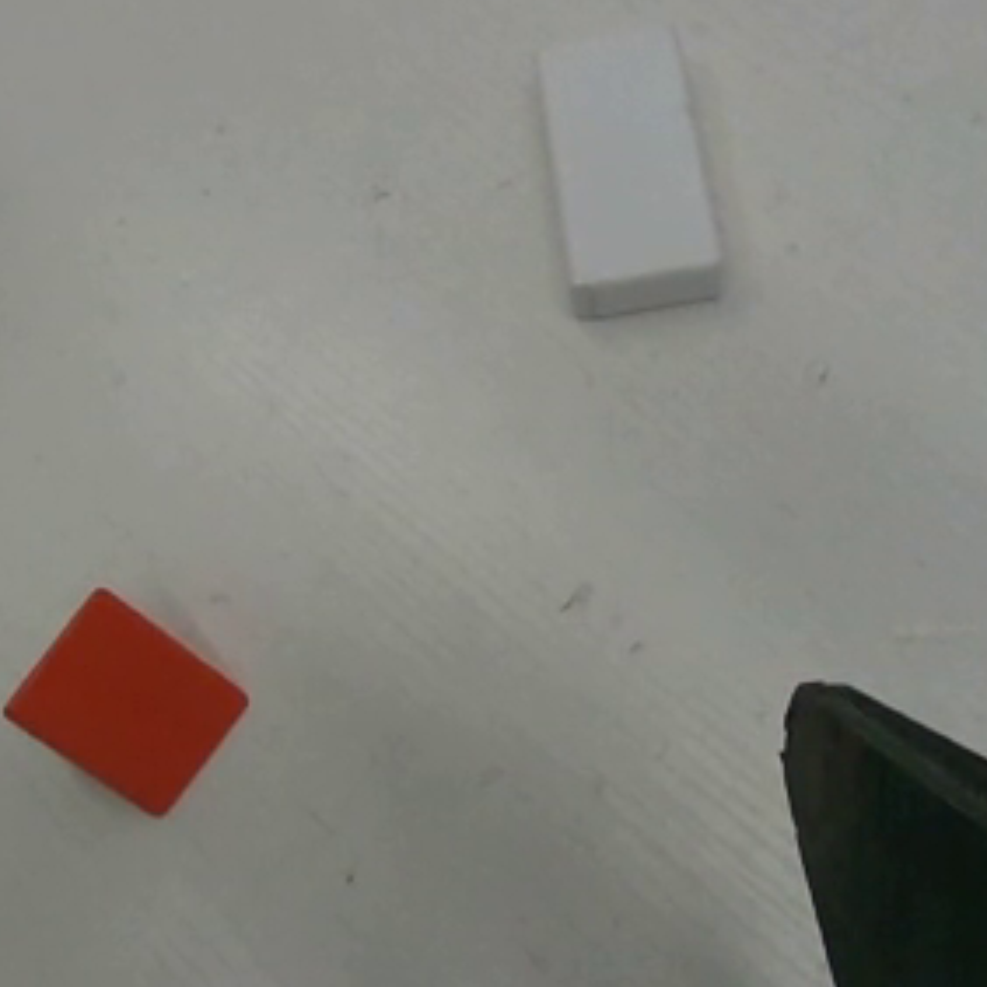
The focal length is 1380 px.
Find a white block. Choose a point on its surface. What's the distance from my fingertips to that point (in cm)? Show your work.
Where the fingertips would meet: at (379, 684), depth: about 14.9 cm
White block: at (617, 103), depth: about 28.7 cm
Ahead = object depth - fingertip depth = 28.7 - 14.9 = 13.8 cm
Right of the fingertips: about 4.8 cm
Down from the fingertips: about -10.5 cm
Straight-line distance = sqrt(ahead^2 + right^2 + down^2) = sqrt(13.8^2 + 4.8^2 + (-10.5)^2) = 18.0 cm
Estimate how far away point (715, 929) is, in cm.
23.8
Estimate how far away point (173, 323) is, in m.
0.301
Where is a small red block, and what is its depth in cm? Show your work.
Position in the image: (120, 698)
Opposite edges: (51, 649), (204, 759)
Apparent size = sqrt((204 - 51)^2 + (759 - 649)^2) = 188 px
Actual size: about 3.6 cm
Distance = focal length * actual size / apparent size = 1380 * 3.6 / 188 = 26.4 cm
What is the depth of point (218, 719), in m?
0.266
